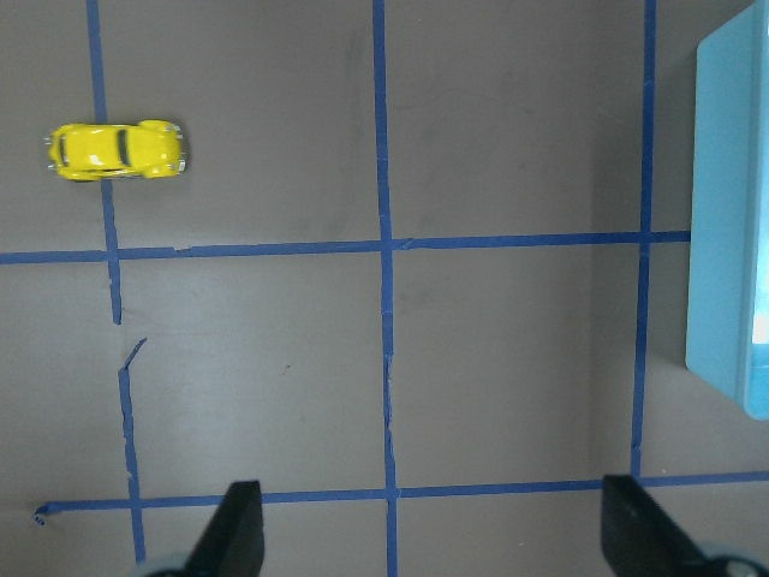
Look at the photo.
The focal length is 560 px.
Prompt: How far are the fingers' ends from the car located at (87, 153) (cm)?
Response: about 43.9cm

